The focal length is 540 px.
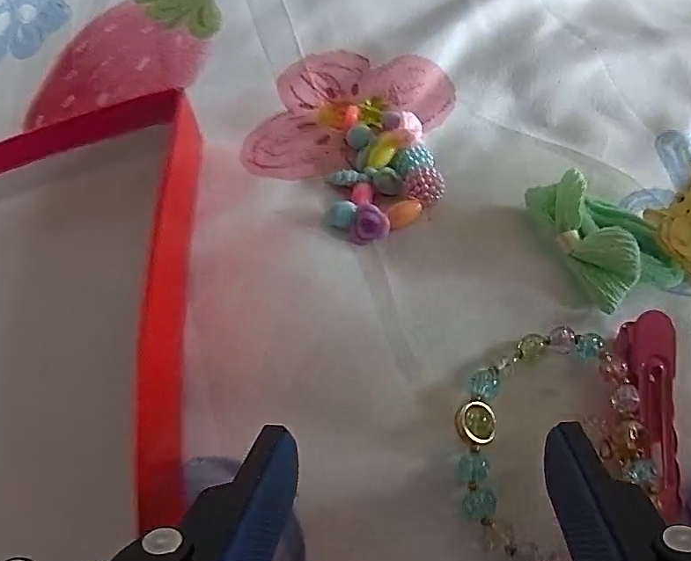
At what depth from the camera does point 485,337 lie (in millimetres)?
149

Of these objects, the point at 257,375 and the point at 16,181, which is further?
the point at 16,181

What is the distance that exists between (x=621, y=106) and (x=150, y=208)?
7.30 inches

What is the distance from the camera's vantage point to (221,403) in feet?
0.488

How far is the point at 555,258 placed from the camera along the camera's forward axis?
6.26 inches

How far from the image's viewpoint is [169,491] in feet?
0.405

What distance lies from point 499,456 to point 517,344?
33 mm

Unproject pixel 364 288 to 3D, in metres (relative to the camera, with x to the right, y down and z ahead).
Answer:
(0.006, 0.002, 0.162)

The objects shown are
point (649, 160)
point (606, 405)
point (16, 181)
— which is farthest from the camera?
point (16, 181)

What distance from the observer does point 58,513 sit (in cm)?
13.5

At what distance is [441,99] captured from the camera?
0.656 feet

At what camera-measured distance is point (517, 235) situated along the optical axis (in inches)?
6.50

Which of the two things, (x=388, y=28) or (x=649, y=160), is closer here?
(x=649, y=160)

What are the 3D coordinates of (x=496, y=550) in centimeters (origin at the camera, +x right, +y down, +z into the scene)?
(3.5, 6.6, 11.7)

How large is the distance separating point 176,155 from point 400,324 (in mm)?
89

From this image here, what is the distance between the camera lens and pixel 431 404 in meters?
0.141

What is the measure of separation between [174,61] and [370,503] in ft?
0.676

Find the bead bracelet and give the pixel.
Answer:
[499, 443]
